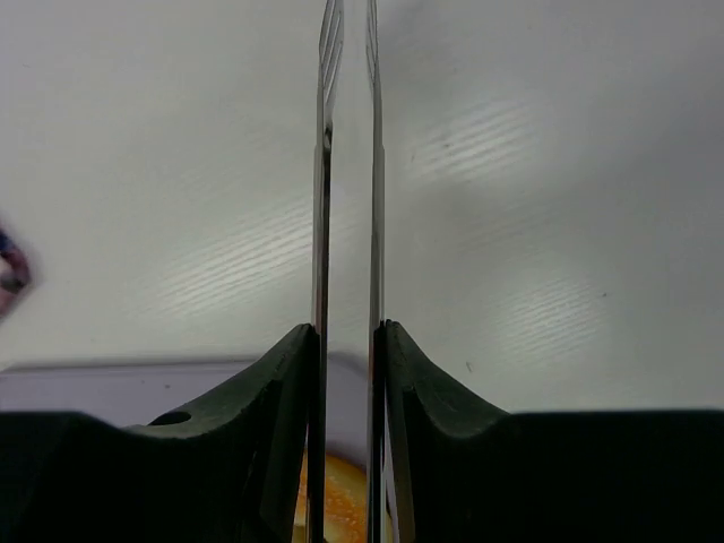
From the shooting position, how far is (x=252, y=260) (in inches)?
11.08

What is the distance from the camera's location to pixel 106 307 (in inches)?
12.06

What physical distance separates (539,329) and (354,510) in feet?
0.49

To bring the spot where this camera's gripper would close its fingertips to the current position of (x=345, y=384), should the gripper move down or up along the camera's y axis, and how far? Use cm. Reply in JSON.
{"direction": "down", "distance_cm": 5.0}

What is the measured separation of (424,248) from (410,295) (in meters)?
0.03

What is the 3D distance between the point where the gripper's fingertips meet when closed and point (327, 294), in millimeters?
129

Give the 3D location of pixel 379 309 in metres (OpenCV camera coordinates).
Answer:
(0.009, 0.021, 0.272)

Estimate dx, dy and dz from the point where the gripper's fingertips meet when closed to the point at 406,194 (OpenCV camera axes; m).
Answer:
(0.030, -0.066, 0.108)

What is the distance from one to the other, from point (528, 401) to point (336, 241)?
14.9cm

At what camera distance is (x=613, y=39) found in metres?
0.23

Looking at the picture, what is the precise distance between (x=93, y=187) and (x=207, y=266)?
0.309 ft

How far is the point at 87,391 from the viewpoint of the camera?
0.32 m

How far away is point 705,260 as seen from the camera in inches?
9.24

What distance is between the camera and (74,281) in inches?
12.11

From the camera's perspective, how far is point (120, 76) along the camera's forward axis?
0.28 meters

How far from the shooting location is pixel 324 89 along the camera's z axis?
0.838ft

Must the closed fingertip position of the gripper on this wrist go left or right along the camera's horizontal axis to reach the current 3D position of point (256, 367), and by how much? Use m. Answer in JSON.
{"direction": "left", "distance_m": 0.020}

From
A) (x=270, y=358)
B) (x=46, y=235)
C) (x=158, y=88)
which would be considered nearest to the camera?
(x=270, y=358)

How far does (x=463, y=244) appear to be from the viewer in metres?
0.26

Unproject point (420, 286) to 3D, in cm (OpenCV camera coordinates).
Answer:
(3.3, 0.7, 26.5)

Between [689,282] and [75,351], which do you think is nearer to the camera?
[689,282]

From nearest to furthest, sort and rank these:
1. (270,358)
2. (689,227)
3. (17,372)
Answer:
(270,358)
(689,227)
(17,372)

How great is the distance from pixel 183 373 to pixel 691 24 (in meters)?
0.35

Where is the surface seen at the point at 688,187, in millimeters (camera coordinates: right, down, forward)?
(169, -46, 231)

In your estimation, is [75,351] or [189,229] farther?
[75,351]

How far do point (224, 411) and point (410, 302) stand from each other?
0.645ft
